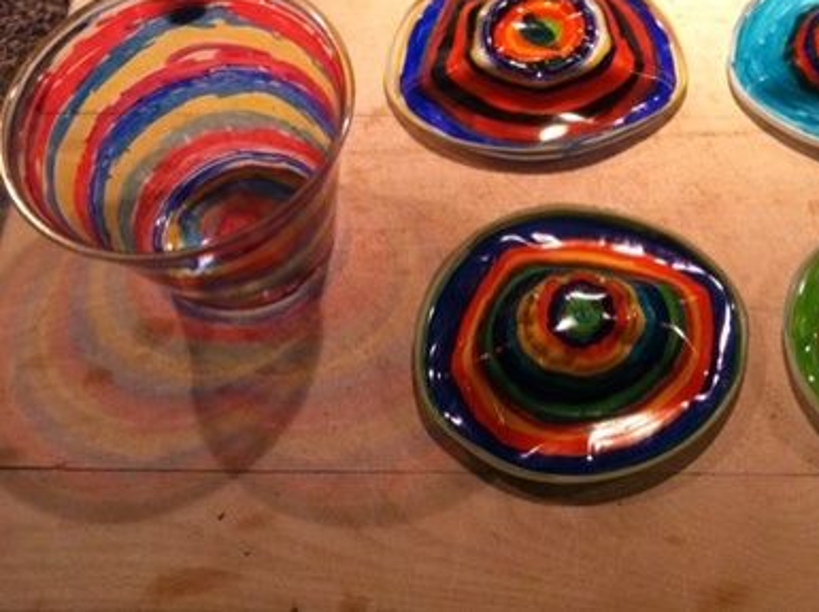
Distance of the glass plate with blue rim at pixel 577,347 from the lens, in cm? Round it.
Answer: 50 centimetres
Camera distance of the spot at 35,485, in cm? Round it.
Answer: 48 centimetres
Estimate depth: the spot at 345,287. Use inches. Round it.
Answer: 20 inches
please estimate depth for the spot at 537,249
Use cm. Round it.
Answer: 52 centimetres
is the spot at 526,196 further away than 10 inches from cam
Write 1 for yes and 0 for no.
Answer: 1
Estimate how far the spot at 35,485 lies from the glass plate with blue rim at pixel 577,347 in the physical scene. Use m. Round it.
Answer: 0.15 metres
